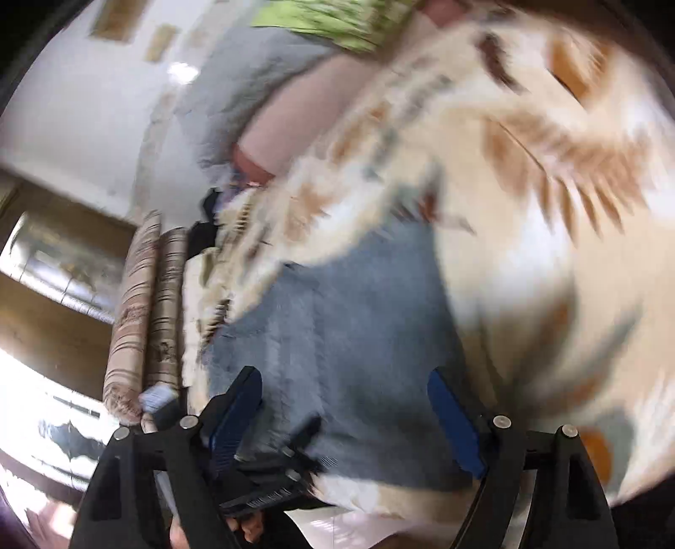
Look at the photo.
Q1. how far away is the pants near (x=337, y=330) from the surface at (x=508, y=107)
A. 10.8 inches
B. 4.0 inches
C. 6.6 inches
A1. A. 10.8 inches

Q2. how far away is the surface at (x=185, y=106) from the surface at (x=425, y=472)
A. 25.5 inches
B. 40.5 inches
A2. B. 40.5 inches

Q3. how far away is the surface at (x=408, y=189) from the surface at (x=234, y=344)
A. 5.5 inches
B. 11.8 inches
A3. B. 11.8 inches

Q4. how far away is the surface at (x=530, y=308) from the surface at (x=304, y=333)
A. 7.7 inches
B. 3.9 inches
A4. A. 7.7 inches

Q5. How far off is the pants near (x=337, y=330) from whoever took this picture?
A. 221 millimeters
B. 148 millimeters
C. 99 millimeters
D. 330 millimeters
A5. A. 221 millimeters

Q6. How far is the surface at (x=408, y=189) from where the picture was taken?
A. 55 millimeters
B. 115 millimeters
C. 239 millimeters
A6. C. 239 millimeters

